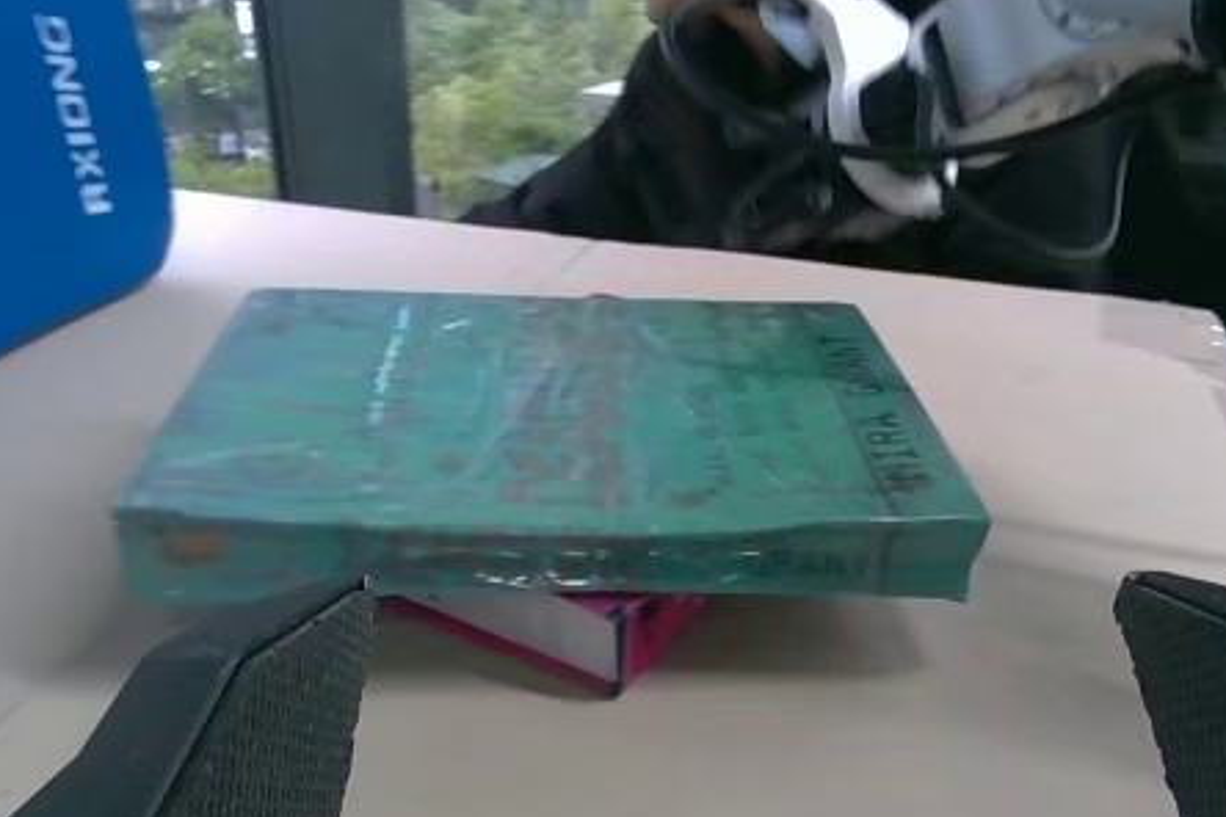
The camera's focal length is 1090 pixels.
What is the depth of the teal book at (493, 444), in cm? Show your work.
Actual size ≈ 22.8 cm
Endpoints: (149, 447), (942, 441)
Size in pixels = √((942 - 149)² + (447 - 441)²) = 793 px
Depth = focal length × actual size / size in pixels = 1090 × 22.8 / 793 = 31.3 cm
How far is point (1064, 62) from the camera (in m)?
0.317
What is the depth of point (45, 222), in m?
0.491
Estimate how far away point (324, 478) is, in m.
0.297
